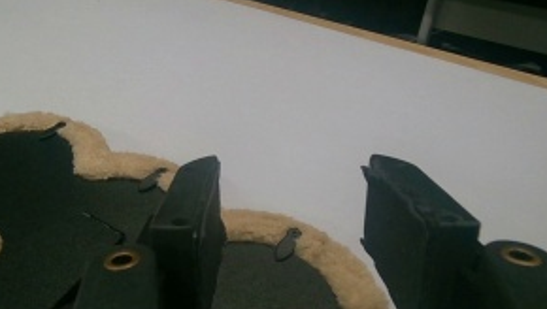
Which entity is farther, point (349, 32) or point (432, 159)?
point (349, 32)

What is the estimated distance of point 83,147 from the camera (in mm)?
248

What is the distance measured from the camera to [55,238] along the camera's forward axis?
0.634 ft

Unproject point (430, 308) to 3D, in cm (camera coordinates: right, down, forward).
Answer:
(2.8, 2.8, 7.5)

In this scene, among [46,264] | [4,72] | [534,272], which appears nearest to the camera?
[534,272]

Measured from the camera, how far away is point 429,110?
367 mm

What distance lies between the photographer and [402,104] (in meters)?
0.372

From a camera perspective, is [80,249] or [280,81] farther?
[280,81]

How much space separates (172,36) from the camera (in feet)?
1.504

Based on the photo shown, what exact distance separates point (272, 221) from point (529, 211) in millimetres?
178

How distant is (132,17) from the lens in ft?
1.620

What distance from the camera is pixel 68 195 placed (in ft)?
0.721

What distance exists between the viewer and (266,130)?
32.6 cm

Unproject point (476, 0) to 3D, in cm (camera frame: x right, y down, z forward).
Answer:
(74.8, -56.8, 154.7)

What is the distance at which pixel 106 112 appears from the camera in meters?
0.332

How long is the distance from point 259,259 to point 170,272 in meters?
0.128

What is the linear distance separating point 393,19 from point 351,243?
1727 millimetres

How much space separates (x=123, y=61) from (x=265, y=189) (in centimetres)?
22.7

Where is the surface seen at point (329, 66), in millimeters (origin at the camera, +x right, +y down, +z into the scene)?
(57, -90, 424)

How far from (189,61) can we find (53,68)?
12.9 cm

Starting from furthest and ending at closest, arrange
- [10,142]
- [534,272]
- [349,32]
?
[349,32], [10,142], [534,272]

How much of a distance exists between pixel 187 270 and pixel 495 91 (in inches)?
16.34

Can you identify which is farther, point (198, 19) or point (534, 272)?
point (198, 19)
